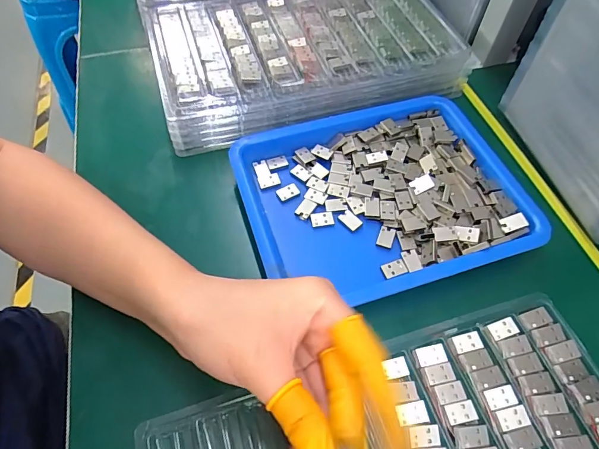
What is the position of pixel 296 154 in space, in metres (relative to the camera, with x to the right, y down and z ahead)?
(-0.003, -0.063, 0.357)

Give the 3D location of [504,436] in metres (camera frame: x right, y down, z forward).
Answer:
(0.124, 0.128, 0.241)

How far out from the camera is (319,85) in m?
0.368

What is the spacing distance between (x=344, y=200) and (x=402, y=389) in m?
0.150

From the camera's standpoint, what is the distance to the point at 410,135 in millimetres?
369

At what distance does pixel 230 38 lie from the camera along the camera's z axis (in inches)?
15.58

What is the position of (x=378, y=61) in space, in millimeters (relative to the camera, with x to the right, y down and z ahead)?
(75, -154, 377)

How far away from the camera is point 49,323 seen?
42.1cm

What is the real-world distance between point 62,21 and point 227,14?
98.2 cm

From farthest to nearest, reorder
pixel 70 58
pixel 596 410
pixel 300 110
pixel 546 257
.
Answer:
pixel 70 58, pixel 300 110, pixel 546 257, pixel 596 410

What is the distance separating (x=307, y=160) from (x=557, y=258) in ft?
0.704

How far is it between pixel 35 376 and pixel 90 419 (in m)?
0.150

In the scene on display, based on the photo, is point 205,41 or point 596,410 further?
point 205,41

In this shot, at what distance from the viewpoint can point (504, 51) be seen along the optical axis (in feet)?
1.457

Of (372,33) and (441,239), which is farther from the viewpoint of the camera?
(372,33)

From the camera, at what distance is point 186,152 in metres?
0.370

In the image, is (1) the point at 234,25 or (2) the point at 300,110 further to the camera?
(1) the point at 234,25

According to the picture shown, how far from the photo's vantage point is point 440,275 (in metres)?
0.279

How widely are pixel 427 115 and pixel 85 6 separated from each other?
0.465 m

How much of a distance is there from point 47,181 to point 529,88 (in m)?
0.415

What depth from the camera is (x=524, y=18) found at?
0.414m

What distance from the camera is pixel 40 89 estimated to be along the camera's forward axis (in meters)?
1.591

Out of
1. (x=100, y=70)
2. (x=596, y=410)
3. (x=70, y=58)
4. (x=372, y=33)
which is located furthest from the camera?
(x=70, y=58)
